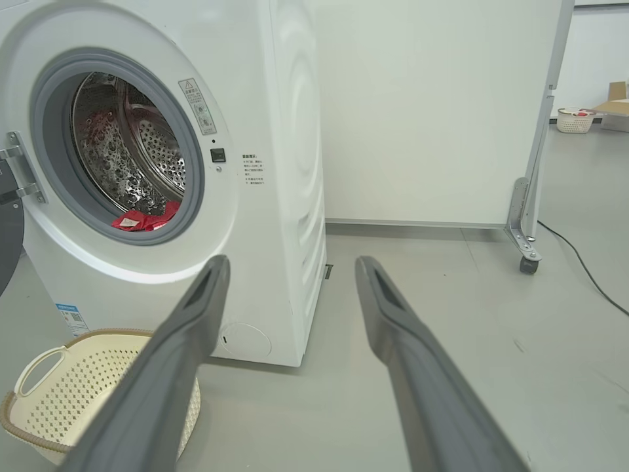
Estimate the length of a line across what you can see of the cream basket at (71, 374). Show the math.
Physical size ≈ 22.5 cm
Edge pixels: (25, 442), (103, 330)
Size in pixels = sqrt((103 - 25)^2 + (442 - 330)^2) = 136 px
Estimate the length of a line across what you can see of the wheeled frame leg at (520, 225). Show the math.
Physical size ≈ 23.8 cm
Edge pixels: (514, 187), (528, 273)
Size in pixels = sqrt((528 - 514)^2 + (273 - 187)^2) = 87 px
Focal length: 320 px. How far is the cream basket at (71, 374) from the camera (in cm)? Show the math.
Distance = focal length * physical size / size in pixels = 320 * 22.5 / 136 = 52.9 cm
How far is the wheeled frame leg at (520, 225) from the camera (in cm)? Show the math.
Distance = focal length * physical size / size in pixels = 320 * 23.8 / 87 = 87.5 cm
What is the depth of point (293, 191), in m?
0.519
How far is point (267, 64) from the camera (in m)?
0.407
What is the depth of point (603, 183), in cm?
135.1
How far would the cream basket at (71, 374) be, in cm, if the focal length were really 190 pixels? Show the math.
Distance = focal length * physical size / size in pixels = 190 * 22.5 / 136 = 31.4 cm
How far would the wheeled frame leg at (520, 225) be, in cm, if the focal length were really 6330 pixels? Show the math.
Distance = focal length * physical size / size in pixels = 6330 * 23.8 / 87 = 1731.7 cm
